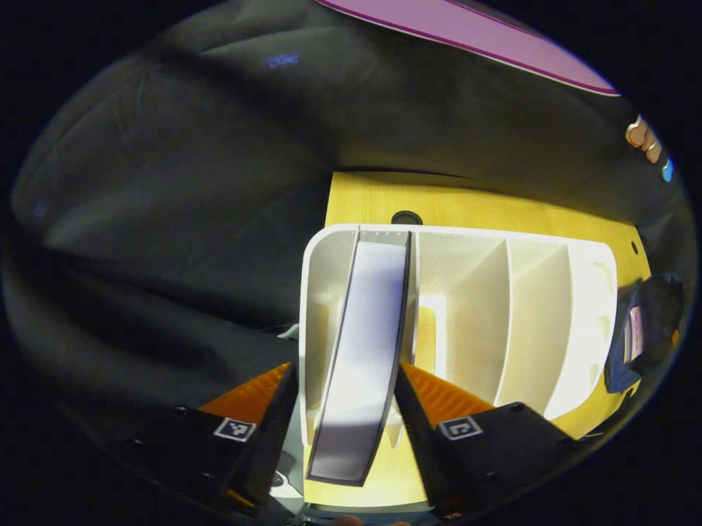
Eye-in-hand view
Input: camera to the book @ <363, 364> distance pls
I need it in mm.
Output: I'd say 113 millimetres.
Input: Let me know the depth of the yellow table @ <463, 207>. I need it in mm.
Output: Estimated at 389 millimetres.
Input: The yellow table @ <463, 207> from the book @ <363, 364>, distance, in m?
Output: Somewhere around 0.386 metres.
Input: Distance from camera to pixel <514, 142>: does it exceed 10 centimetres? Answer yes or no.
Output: Yes.
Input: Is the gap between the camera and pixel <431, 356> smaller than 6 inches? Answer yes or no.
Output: No.
